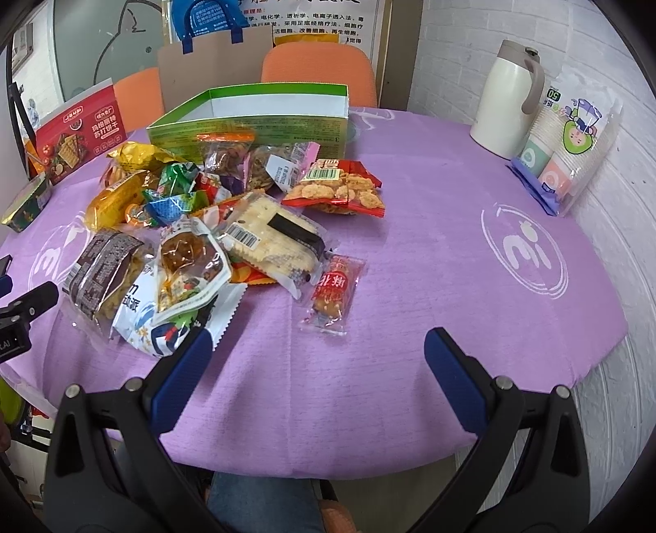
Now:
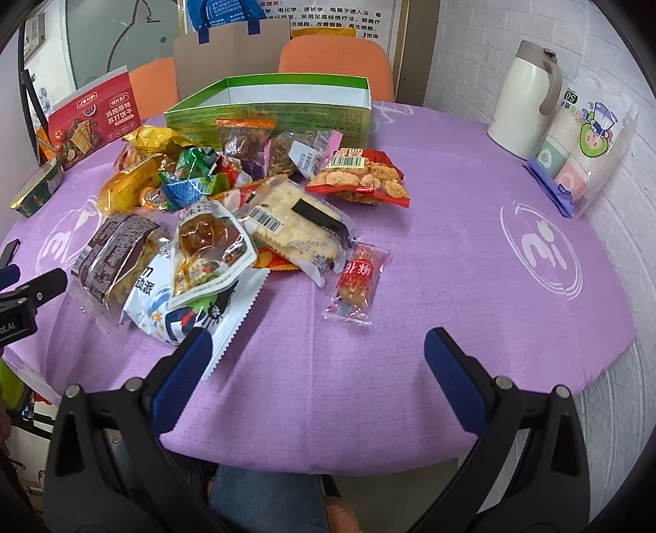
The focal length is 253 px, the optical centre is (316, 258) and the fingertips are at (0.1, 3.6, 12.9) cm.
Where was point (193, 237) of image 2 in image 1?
[174, 255]
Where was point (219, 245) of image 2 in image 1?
[198, 262]
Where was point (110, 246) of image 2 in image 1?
[98, 264]
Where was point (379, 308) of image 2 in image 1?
[355, 318]
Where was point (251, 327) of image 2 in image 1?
[232, 340]
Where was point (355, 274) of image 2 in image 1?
[329, 286]
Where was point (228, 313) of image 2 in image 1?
[209, 327]
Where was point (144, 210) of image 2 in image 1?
[129, 226]
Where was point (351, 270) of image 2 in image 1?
[325, 282]
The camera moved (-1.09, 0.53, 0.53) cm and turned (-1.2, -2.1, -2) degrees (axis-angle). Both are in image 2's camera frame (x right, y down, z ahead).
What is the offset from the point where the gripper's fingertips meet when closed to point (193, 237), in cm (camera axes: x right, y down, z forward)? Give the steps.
Same point in image 1: (174, 255)
Lens distortion: too large to triangulate
Depth by eye ≈ 15.2 cm
Right of the camera ≈ -8.1 cm
Down from the camera ≈ -1.4 cm
Offset = (right, down, depth) - fingertips = (-8.1, -1.4, 15.2) - (0.1, 3.6, 12.9) = (-8.2, -5.0, 2.3) cm
Between the fingers? no
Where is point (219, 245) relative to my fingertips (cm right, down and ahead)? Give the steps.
Same point in image 1: (198, 262)
Lens distortion: too large to triangulate
Depth by eye ≈ 14.9 cm
Right of the camera ≈ -6.1 cm
Down from the camera ≈ -0.8 cm
Offset = (right, down, depth) - fingertips = (-6.1, -0.8, 14.9) - (0.1, 3.6, 12.9) = (-6.2, -4.4, 2.0) cm
Between the fingers? no
